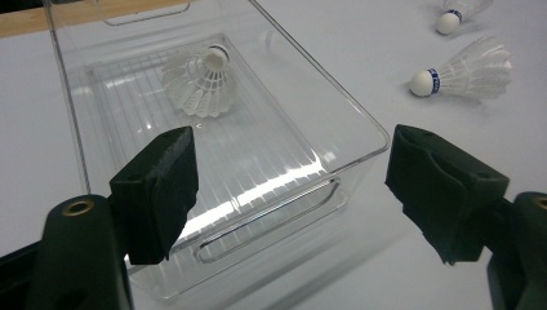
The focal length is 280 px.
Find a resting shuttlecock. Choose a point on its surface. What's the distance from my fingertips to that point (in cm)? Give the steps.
Where the fingertips would meet: pixel (299, 171), depth: about 11.2 cm
Resting shuttlecock: pixel (198, 83), depth: about 27.1 cm
Forward = object depth - fingertip depth = 27.1 - 11.2 = 15.9 cm
Right of the fingertips: about -8.3 cm
Down from the fingertips: about -7.6 cm
Distance = sqrt(forward^2 + right^2 + down^2) = sqrt(15.9^2 + (-8.3)^2 + (-7.6)^2) = 19.5 cm
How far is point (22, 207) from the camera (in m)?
0.20
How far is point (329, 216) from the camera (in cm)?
21.1
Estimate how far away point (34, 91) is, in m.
0.26
